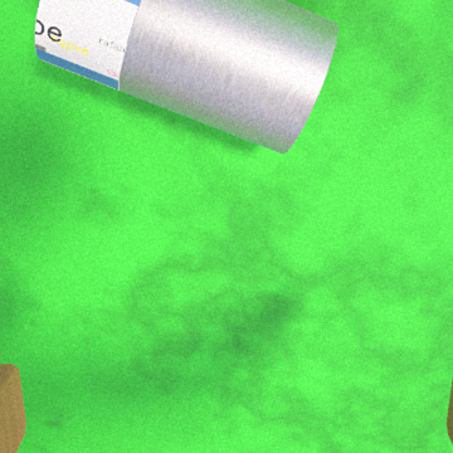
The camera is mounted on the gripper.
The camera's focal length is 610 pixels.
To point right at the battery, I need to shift 0.8 cm left and 5.9 cm up.
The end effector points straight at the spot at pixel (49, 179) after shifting 5.6 cm left and 2.1 cm up.
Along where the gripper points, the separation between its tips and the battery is 3.6 cm.
